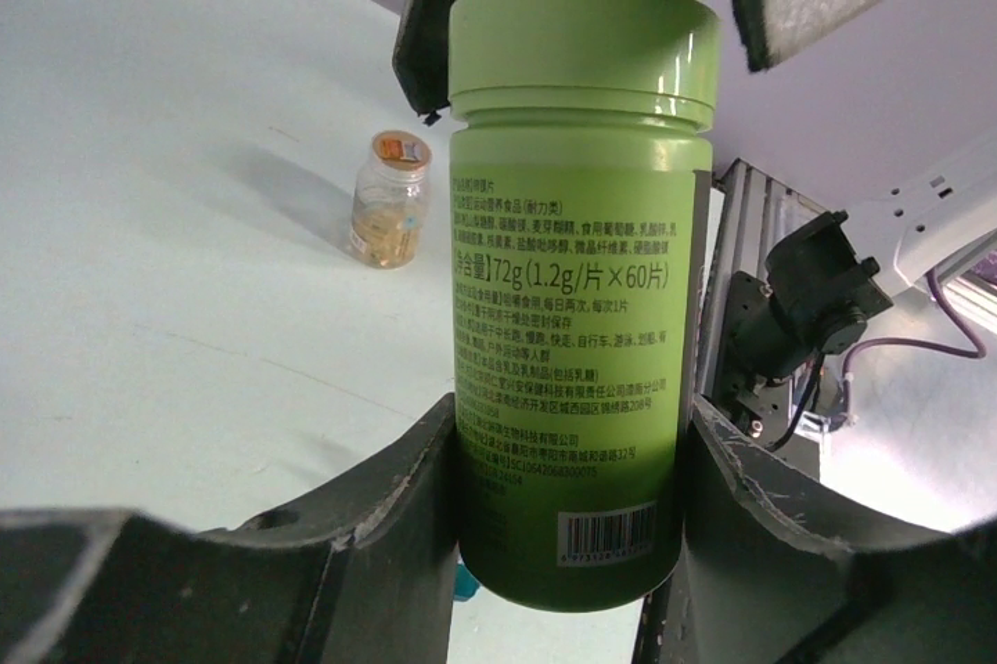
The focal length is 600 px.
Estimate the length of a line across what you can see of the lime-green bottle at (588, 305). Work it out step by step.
Physical size ≈ 4.5 cm
Edge pixels: (454, 305), (697, 305)
Apparent size = 697 - 454 = 243 px
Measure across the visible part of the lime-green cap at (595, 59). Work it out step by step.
Physical size ≈ 4.4 cm
Edge pixels: (450, 53), (717, 65)
Apparent size = √((717 - 450)² + (65 - 53)²) = 267 px
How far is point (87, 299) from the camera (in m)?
0.35
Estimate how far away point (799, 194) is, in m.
0.77
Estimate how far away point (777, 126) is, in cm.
70.7
